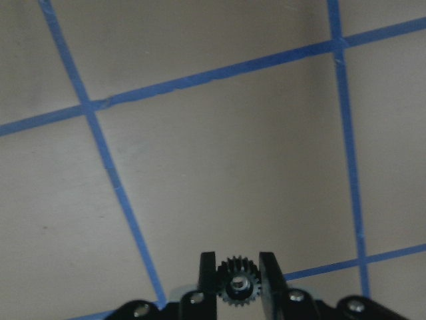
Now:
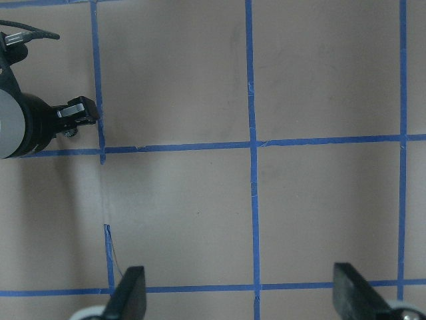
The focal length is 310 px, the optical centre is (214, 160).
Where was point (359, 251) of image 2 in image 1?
[294, 232]
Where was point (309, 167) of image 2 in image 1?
[189, 126]
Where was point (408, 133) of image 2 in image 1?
[345, 33]
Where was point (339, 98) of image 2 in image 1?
out of view
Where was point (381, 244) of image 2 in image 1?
[326, 217]
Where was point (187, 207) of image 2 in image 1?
[26, 222]
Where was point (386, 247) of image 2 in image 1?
[334, 220]
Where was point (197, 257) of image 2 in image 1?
[68, 283]
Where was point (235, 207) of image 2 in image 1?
[95, 209]
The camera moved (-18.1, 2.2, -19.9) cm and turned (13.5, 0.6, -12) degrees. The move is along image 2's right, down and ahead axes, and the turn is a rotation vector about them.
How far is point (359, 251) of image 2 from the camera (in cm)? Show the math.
Same point in image 1: (294, 232)
Lens distortion: small
Corrected for the turn = (294, 232) rotated by (-13.5, -0.6, 12) degrees = (272, 331)
Shift in x = 272 - 359 = -87 px
Pixels from centre = 272 - 214 = 58 px
Depth = (focal length * move right - pixels from centre * move ahead) / shift = (310 * (-18.1) - 58 * (-19.9)) / (-87) = (-5611 - (-1154.2)) / (-87) = -4456.8 / (-87) = 51.2 cm
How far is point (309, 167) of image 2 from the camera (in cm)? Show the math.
Same point in image 1: (189, 126)
Lens distortion: small
Corrected for the turn = (189, 126) rotated by (-13.5, -0.6, 12) degrees = (186, 194)
Shift in x = 186 - 309 = -123 px
Pixels from centre = 186 - 214 = -28 px
Depth = (focal length * move right - pixels from centre * move ahead) / shift = (310 * (-18.1) - (-28) * (-19.9)) / (-123) = (-5611 - 557.2) / (-123) = -6168.2 / (-123) = 50.1 cm
